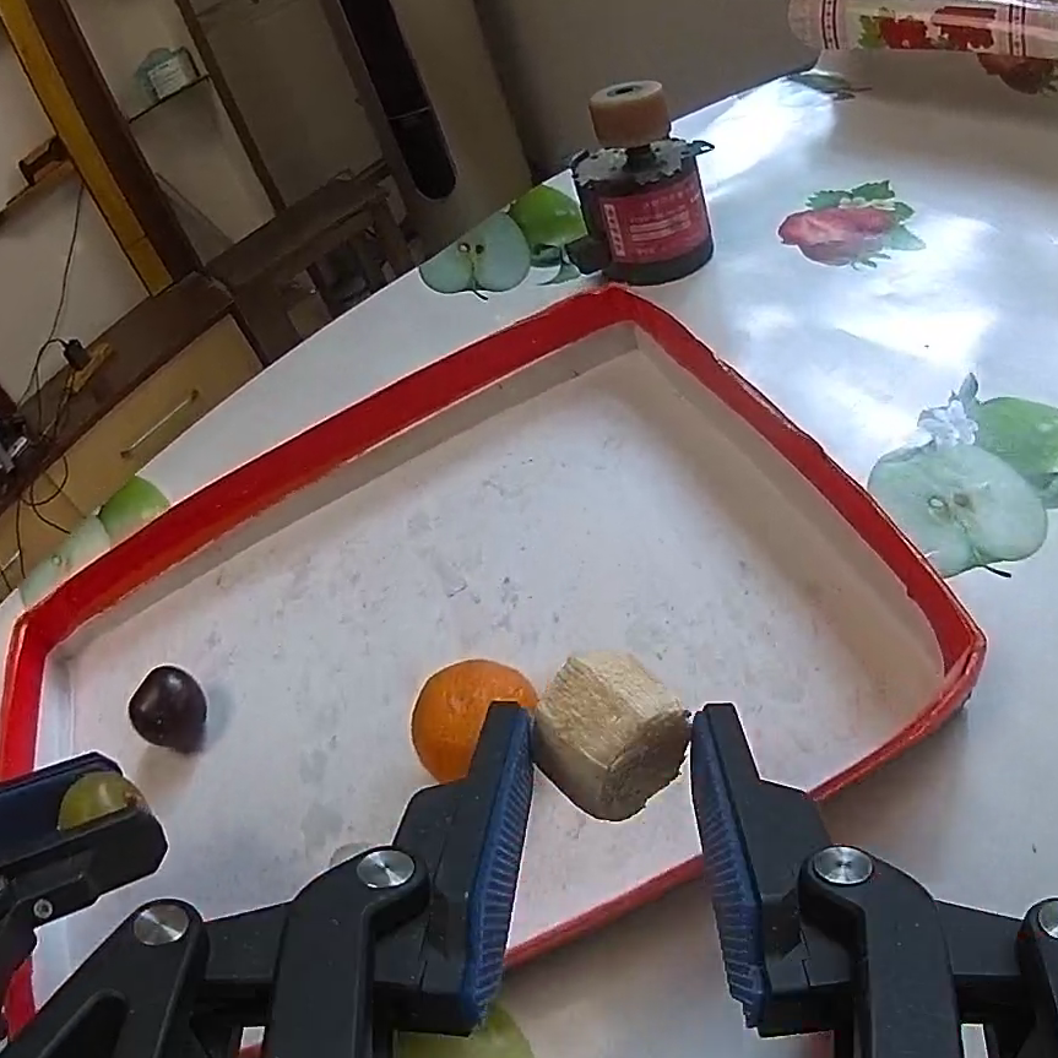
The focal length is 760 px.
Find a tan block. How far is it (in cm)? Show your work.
Position in the image: (614, 732)
Endpoints: (553, 678), (663, 788)
Span in the image = sqrt((663 - 553)^2 + (788 - 678)^2) = 156 px
Real span ≈ 2.6 cm
Depth = focal length * real span / span in the image = 760 * 2.6 / 156 = 12.7 cm
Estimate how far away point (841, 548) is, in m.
0.214
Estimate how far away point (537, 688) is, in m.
0.213
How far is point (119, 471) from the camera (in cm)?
149.3
